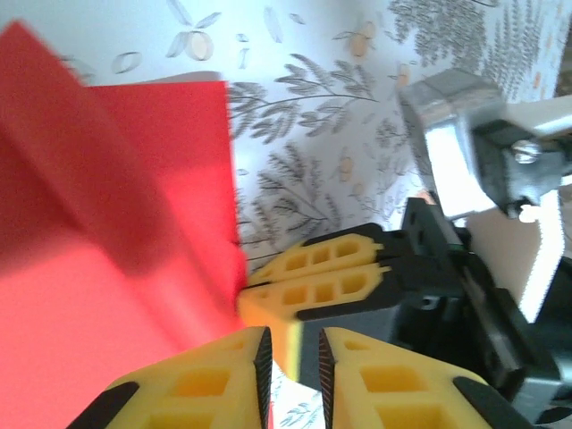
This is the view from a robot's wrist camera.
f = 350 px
Figure out whether the red sheet at [117, 224] or point [399, 351] is nearer the camera.
Answer:
point [399, 351]
Tell me how far it is between the red sheet at [117, 224] and point [323, 237]. Report lengths in cm. Just the number.
Answer:
9.2
I'm trying to tell which is farther from the camera, point [122, 382] or point [27, 397].
Answer:
point [27, 397]
